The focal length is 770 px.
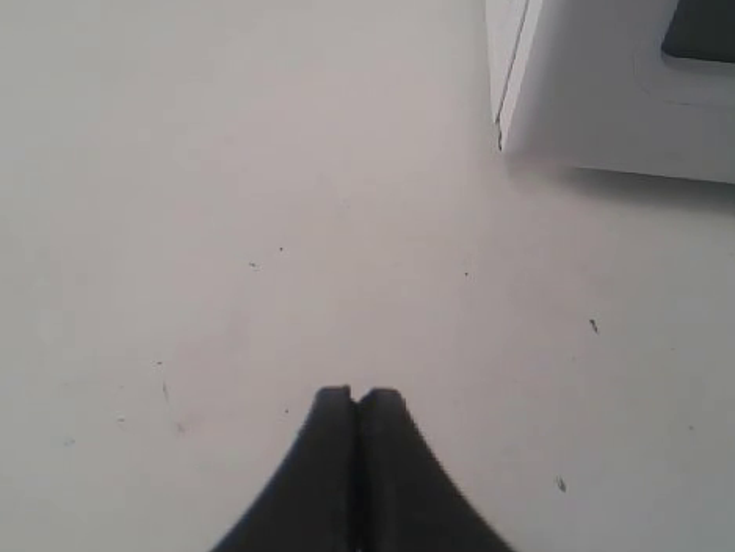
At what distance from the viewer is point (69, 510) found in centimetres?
23.4

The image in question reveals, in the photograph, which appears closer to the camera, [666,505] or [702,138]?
[666,505]

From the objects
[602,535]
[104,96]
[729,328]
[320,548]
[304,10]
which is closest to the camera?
[320,548]

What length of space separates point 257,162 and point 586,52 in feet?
0.51

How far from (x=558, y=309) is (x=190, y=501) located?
163 millimetres

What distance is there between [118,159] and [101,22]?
13.4 cm

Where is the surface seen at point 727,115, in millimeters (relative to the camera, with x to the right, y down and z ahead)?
(158, -71, 342)

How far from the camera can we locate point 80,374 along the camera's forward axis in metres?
0.27

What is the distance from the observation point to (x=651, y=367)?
302 millimetres

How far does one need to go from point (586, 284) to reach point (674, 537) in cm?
11.3

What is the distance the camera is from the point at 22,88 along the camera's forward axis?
0.39 m

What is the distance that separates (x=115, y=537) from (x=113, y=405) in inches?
1.85

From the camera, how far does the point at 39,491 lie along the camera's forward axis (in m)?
0.24

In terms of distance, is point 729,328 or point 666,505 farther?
point 729,328

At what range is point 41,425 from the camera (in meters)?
0.25

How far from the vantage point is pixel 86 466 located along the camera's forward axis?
0.801 ft

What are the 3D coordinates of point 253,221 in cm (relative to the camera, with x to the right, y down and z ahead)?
(-5.0, -2.4, 33.7)

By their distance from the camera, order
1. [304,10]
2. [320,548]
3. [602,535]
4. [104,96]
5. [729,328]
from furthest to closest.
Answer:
[304,10] > [104,96] > [729,328] > [602,535] > [320,548]

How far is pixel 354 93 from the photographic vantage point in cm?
42.2

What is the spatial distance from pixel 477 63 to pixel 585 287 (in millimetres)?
187

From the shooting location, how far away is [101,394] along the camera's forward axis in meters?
0.26

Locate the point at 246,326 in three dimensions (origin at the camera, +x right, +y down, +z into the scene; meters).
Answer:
(-0.046, 0.019, 0.293)

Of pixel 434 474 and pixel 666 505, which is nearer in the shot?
pixel 434 474
